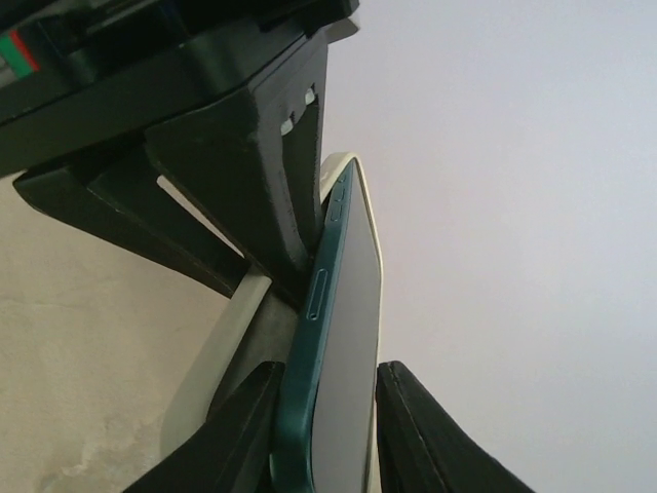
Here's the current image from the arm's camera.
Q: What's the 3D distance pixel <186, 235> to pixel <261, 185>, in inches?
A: Roughly 1.3 in in a straight line.
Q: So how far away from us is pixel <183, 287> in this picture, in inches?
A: About 15.5 in.
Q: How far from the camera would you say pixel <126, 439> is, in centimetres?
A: I'd estimate 29.8 cm.
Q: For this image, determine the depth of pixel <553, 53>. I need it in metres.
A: I'd estimate 0.433 m.
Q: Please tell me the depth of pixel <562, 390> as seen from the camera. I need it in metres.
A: 0.460 m or so.
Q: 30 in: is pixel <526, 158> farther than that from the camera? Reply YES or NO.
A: NO
